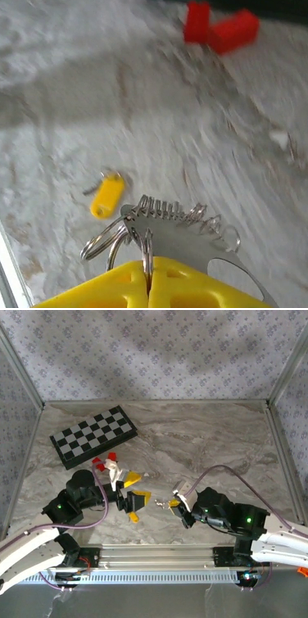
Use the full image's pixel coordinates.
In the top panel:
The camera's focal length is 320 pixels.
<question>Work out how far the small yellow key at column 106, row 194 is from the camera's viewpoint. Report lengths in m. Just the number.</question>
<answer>0.319</answer>
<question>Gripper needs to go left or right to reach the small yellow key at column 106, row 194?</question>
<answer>left</answer>
